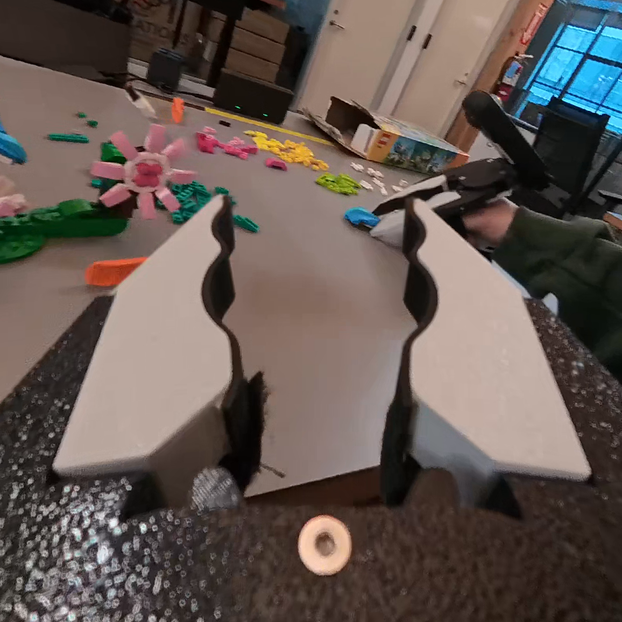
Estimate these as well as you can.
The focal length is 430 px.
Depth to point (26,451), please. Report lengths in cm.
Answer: 6.8 centimeters.
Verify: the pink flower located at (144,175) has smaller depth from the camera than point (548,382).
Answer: No
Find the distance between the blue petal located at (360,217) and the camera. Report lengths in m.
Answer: 0.484 meters or so.
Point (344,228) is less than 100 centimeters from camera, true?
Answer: Yes
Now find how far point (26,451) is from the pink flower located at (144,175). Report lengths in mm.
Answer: approx 233 millimeters
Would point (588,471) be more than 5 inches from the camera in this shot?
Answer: No
